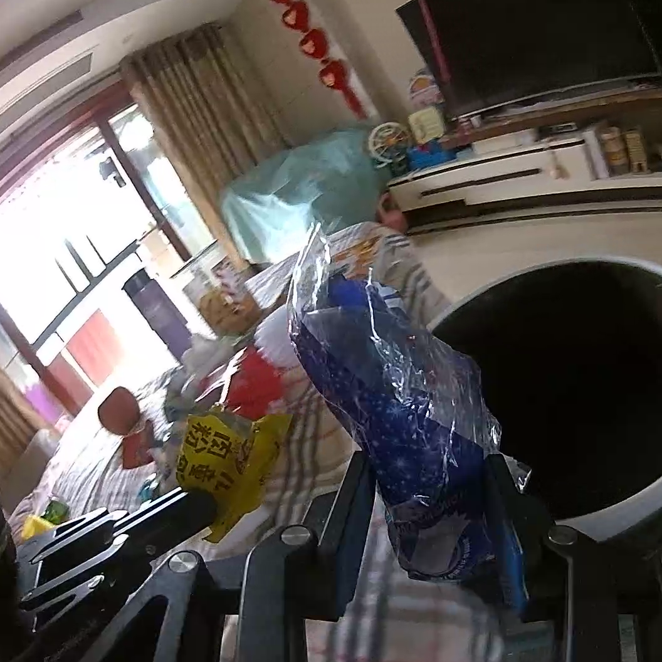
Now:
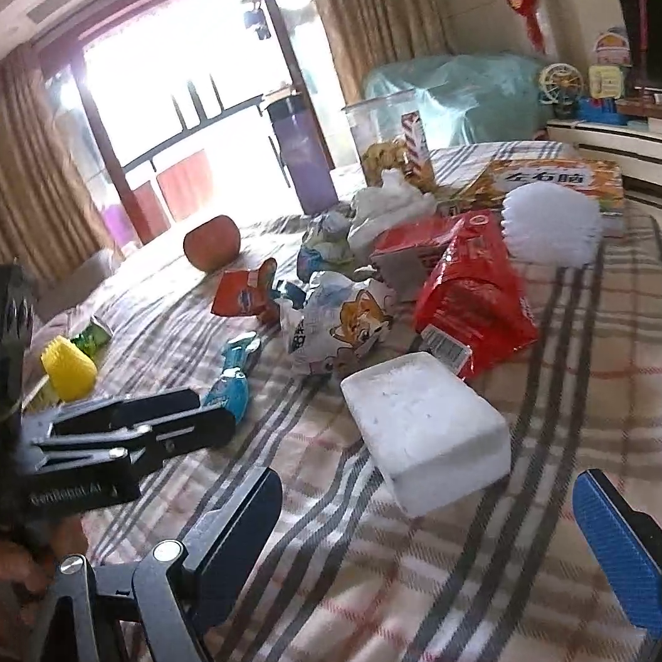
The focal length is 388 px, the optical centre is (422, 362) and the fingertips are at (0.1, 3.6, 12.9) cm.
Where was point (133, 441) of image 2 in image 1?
[110, 561]
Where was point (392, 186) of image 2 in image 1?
[200, 344]
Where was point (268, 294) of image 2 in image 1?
[153, 446]
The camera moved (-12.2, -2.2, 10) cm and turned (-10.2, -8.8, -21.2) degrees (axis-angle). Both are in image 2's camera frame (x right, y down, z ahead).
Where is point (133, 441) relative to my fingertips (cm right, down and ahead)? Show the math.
Match in image 1: (110, 561)
Lens distortion: too large to triangulate
Estimated depth ≈ 12.4 cm
Right of the camera ≈ -11.9 cm
Down from the camera ≈ 3.2 cm
Offset = (right, down, depth) - fingertips = (-11.9, 3.2, 12.4) - (0.1, 3.6, 12.9) = (-12.0, -0.4, -0.5) cm
Between the fingers? no
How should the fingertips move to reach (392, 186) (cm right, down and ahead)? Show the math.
Match in image 1: (200, 344)
Lens distortion: too large to triangulate
Estimated depth ≈ 27.4 cm
Right of the camera ≈ -2.4 cm
Down from the camera ≈ -13.5 cm
Offset = (right, down, depth) - fingertips = (-2.4, -13.5, 27.4) - (0.1, 3.6, 12.9) = (-2.5, -17.1, 14.5) cm
Between the fingers? no
